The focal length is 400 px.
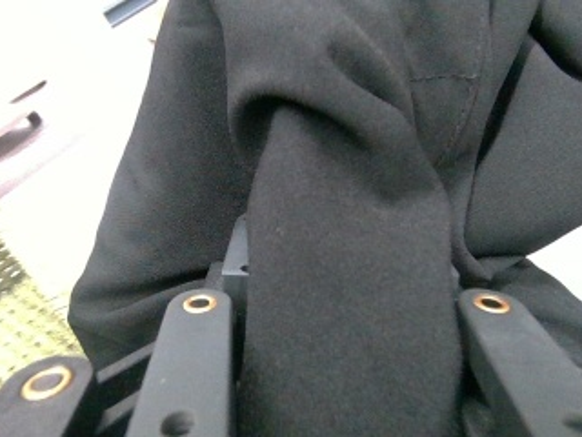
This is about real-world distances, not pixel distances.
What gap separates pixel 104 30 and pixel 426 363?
1.611 metres

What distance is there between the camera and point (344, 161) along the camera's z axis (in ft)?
0.248

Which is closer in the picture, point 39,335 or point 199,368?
point 199,368

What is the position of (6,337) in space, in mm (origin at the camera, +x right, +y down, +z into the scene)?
(-249, 104, 335)

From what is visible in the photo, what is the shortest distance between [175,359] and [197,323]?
0.033ft

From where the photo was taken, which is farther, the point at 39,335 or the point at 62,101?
the point at 62,101

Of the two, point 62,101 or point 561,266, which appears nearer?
point 561,266

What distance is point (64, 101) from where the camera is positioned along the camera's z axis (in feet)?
5.586

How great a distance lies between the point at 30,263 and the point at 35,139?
163.6 cm

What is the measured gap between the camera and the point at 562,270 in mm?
301

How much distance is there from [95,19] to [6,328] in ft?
4.328

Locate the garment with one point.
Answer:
[351, 226]

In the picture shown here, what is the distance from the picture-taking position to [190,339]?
0.064 metres

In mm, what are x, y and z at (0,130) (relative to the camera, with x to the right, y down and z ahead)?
(-1168, -355, 1540)

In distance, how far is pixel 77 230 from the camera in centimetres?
40.3

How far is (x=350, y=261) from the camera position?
7.1 cm

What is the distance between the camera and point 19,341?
331mm

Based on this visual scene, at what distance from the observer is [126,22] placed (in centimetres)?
135.1
